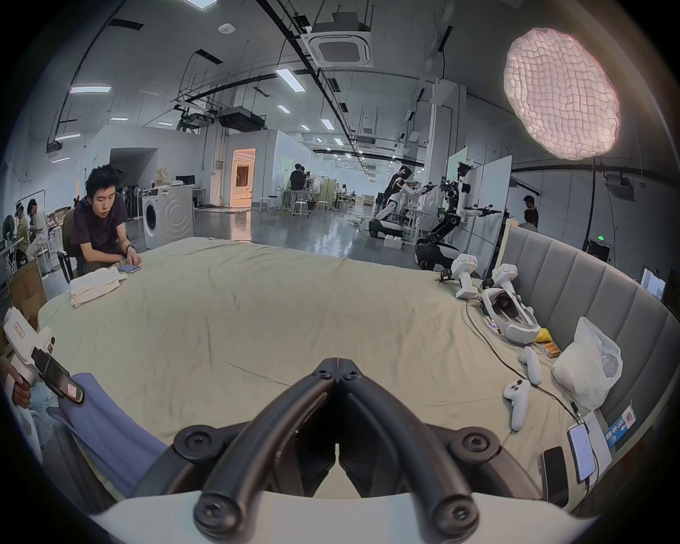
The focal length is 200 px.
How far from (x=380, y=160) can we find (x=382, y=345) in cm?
713.1

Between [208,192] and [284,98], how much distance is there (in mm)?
4208

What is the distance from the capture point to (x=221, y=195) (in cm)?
641.3

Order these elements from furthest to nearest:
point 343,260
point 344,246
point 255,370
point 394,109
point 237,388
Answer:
point 394,109 > point 344,246 > point 343,260 > point 255,370 > point 237,388

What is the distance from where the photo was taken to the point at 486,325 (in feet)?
1.85

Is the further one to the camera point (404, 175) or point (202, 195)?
point (202, 195)

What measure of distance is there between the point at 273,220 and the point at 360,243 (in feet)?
8.19

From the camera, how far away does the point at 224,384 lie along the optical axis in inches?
11.33

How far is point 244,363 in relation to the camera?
1.130 feet

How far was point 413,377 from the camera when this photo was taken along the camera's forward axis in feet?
1.21

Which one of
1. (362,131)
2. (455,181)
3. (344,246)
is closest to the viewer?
(455,181)

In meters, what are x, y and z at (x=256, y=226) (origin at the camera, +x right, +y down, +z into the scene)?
(-1.818, -1.006, 4.071)

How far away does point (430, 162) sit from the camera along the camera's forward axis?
4822 millimetres

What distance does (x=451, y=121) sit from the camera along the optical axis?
4175 mm

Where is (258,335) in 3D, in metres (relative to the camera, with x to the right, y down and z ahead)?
(-0.191, 0.148, 0.429)

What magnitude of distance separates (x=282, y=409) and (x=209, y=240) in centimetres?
131.1

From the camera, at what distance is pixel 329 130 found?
246.44 inches

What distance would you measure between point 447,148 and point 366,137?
9.999 feet

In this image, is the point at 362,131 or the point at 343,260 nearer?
the point at 343,260

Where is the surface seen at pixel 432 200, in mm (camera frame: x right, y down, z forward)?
(2476, -1924, 4822)

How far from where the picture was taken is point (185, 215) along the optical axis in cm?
209.6

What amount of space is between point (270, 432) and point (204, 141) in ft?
27.85

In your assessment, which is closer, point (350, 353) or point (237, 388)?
point (237, 388)
